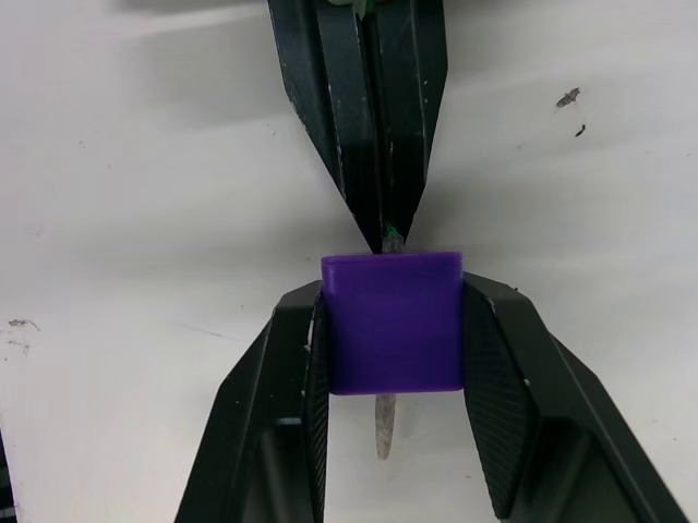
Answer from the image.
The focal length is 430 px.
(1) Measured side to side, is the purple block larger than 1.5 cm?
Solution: Yep.
